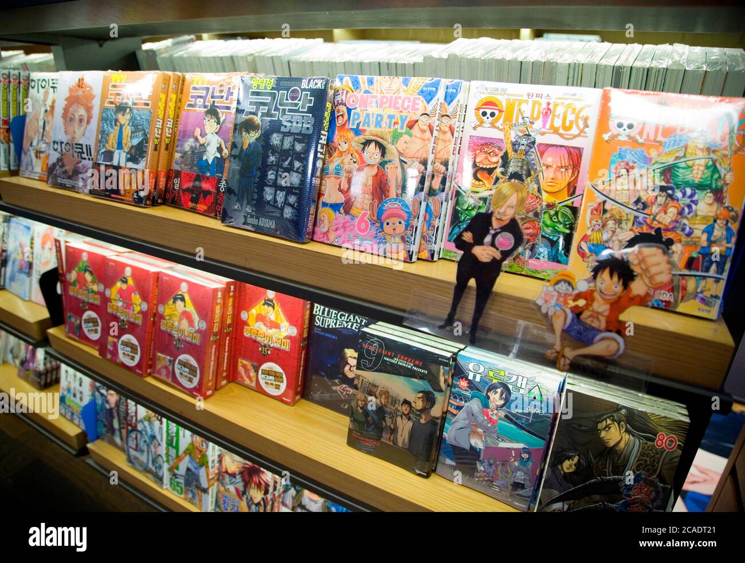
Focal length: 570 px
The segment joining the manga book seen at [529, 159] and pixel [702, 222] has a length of 15.7cm.
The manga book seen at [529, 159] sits 54.1cm from the camera.
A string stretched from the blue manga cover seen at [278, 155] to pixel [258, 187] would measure 4.5cm.
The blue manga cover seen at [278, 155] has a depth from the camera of 64.5cm.
